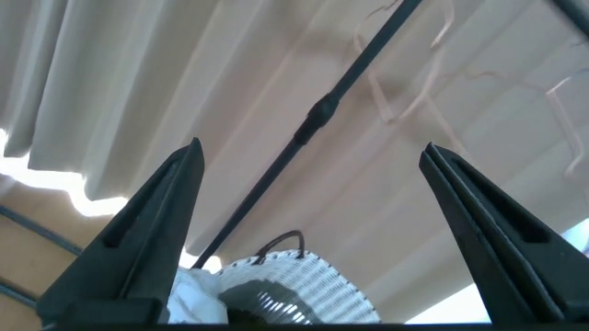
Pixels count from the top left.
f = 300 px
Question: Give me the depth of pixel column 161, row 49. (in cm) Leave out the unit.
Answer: 67.1

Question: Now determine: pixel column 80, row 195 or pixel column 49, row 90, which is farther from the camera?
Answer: pixel column 80, row 195

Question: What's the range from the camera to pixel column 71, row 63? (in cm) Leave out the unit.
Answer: 69.9

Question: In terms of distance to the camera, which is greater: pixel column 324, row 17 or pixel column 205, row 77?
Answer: pixel column 205, row 77

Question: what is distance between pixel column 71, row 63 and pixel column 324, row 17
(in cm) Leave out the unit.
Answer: 59.6

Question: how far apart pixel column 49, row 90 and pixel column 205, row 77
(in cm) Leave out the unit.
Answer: 40.3

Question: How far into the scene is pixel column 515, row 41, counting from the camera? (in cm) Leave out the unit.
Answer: 65.6

